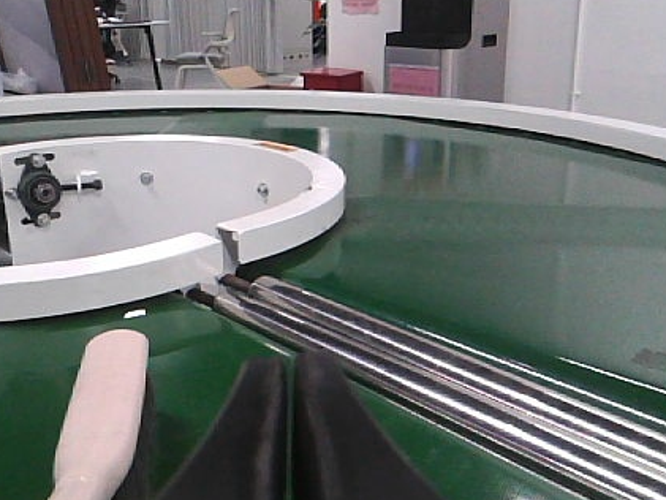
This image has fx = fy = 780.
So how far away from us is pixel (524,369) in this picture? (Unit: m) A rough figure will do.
Maybe 0.55 metres.
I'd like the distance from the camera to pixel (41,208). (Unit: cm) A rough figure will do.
Close to 109 centimetres.
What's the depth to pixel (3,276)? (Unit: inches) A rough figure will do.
It's 24 inches away.
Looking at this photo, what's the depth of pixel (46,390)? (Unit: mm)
519 millimetres or so.
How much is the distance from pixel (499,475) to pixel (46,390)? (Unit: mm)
About 293 millimetres apart.
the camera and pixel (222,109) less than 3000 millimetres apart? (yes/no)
yes
